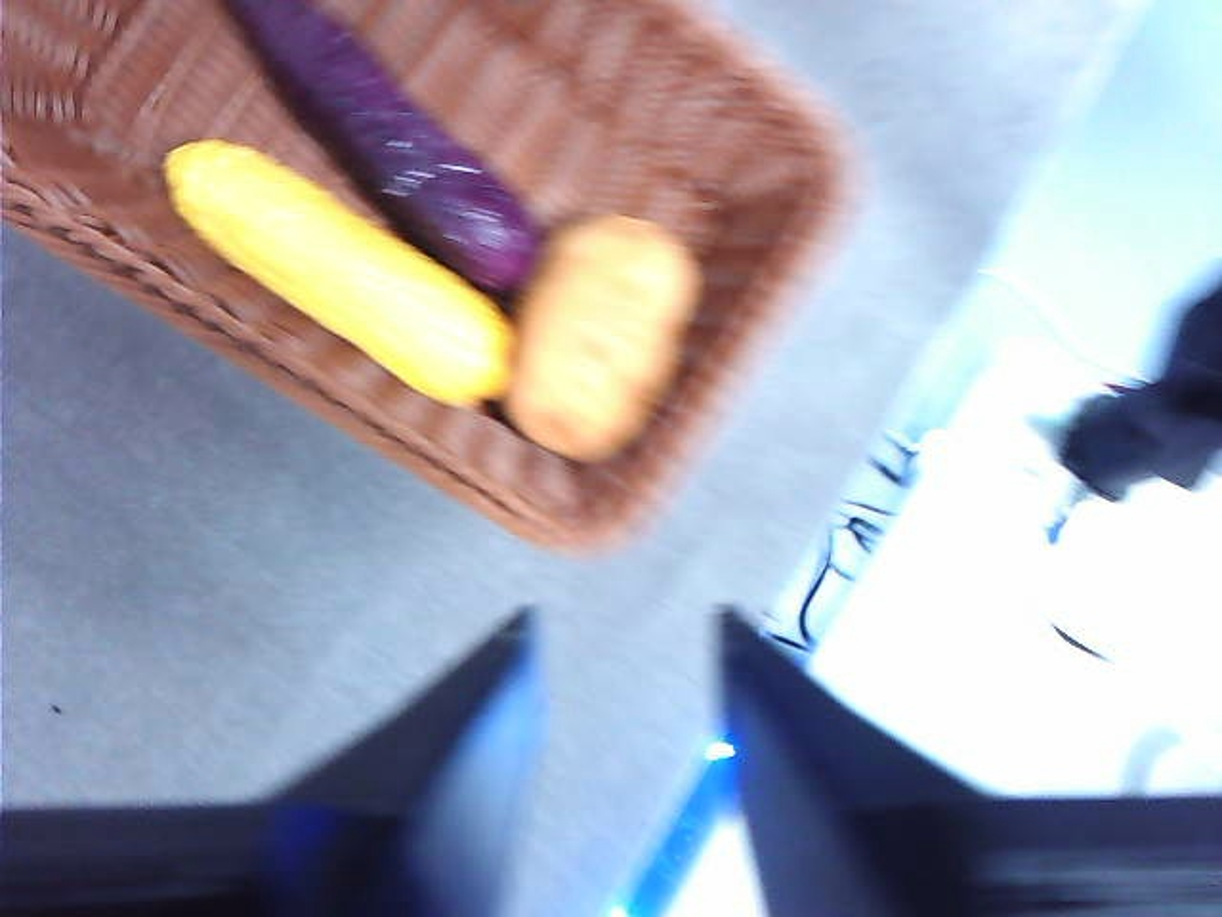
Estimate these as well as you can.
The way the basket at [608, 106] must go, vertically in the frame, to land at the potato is down.
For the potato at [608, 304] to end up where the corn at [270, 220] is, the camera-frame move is 121 mm left, 28 mm up and 12 mm back.
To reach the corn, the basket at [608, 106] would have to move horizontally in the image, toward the left.
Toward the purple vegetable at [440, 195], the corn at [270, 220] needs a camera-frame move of 56 mm right, 17 mm up and 25 mm forward.
